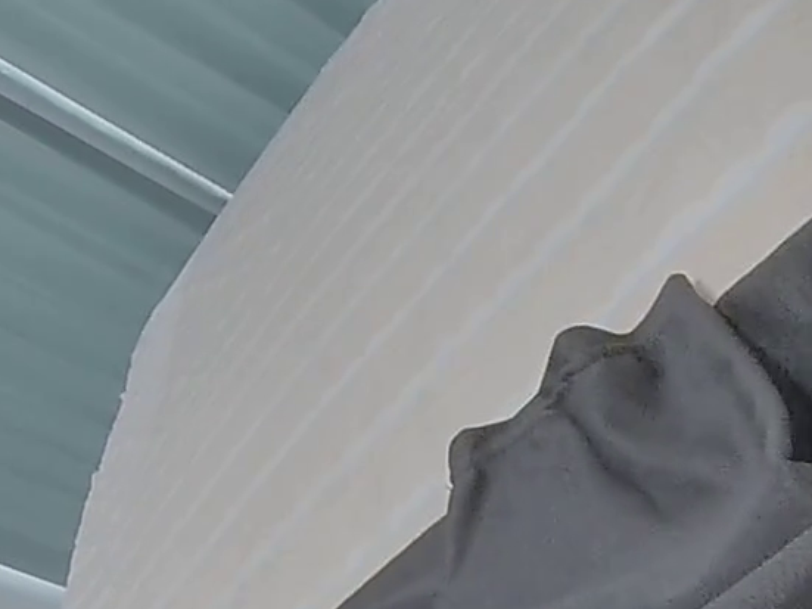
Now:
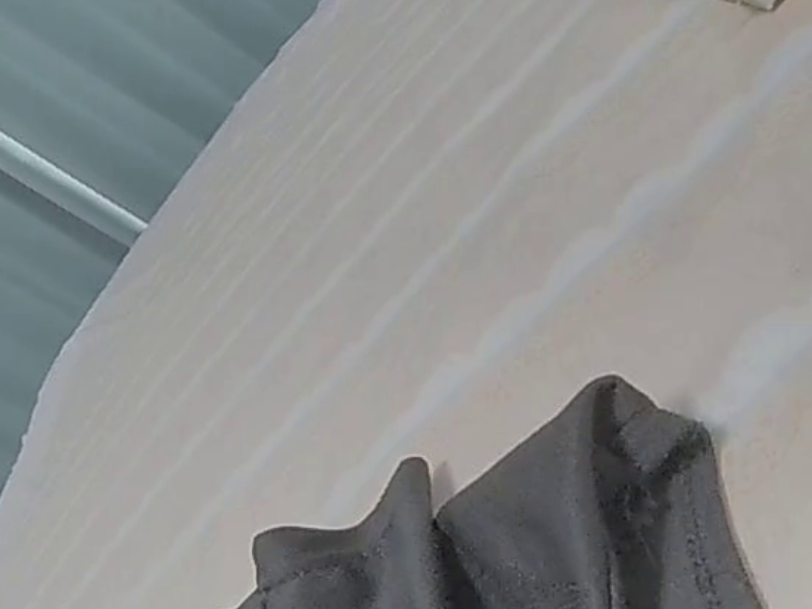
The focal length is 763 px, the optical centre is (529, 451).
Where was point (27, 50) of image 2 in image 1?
[106, 25]
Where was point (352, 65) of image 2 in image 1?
[475, 12]
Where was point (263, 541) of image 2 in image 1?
[563, 340]
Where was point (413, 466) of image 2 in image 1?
[677, 280]
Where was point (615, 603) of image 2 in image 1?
out of view
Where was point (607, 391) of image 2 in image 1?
out of view
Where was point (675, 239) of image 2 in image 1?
out of view
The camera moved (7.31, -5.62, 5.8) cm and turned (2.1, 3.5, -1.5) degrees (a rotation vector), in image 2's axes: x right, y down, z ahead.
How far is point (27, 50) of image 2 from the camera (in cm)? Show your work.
In image 1: (106, 25)
Lens distortion: too large to triangulate
Estimated depth ≈ 124.5 cm
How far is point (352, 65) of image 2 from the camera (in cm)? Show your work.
In image 1: (475, 12)
Lens distortion: too large to triangulate
Estimated depth ≈ 61.3 cm
